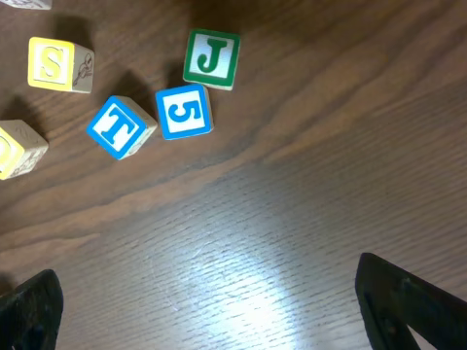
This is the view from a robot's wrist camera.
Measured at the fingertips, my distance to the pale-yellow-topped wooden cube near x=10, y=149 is 0.179 metres.
